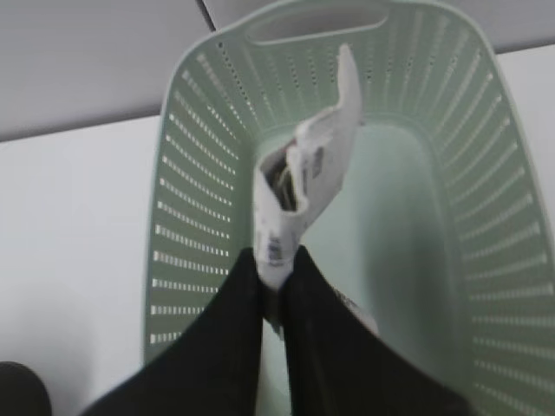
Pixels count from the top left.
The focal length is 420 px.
Prompt: Find the depth of pixel (506, 133). Give it in centimeters.
Response: 19.1 centimetres

Prompt: Which has the larger distance to the camera, the basket located at (194, 173) or pixel (141, 181)?
Response: pixel (141, 181)

Prompt: Pixel (448, 126) is how far from the camera? Give it in centimeters.
Response: 23.8 centimetres

